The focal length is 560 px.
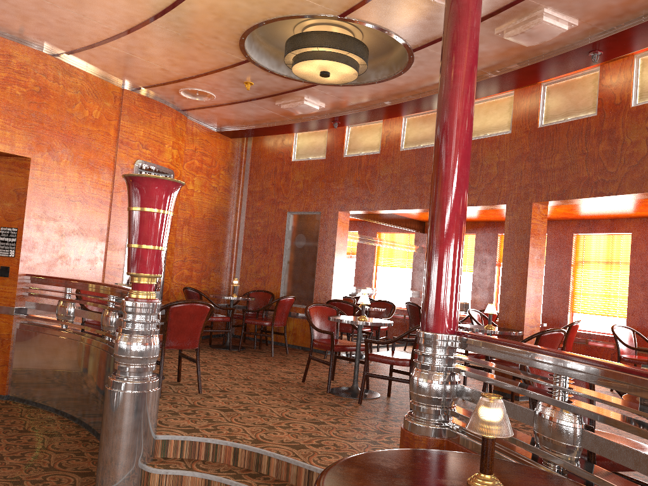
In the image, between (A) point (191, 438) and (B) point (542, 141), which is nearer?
(A) point (191, 438)

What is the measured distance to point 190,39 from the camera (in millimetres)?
5257

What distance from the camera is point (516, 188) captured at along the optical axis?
19.8ft

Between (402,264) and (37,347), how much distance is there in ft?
19.6

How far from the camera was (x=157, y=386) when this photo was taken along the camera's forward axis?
352 cm

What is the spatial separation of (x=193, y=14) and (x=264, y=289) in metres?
4.83

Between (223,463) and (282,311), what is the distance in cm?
394

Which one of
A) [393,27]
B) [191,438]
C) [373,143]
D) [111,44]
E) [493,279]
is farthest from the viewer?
[493,279]

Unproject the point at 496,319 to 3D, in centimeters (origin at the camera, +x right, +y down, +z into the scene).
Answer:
(268, 106, 872)

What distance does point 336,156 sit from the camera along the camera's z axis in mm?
8189

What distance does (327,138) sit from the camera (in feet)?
27.3

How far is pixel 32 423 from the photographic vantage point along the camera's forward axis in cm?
492

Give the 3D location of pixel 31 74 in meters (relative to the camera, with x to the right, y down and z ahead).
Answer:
(-2.96, -1.78, 5.70)

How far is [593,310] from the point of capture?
26.5 ft

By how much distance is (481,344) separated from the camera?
2796 mm

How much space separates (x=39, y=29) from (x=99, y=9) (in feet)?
3.14

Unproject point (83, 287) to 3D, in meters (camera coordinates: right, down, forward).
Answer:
(-2.26, 0.35, 5.28)

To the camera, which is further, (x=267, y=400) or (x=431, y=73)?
(x=431, y=73)

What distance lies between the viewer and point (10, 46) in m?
5.53

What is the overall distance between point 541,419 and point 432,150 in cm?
508

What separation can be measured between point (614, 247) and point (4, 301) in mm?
7674

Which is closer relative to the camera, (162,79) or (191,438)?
(191,438)

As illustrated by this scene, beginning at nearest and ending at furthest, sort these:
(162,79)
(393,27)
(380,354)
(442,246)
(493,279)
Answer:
(442,246)
(393,27)
(380,354)
(162,79)
(493,279)
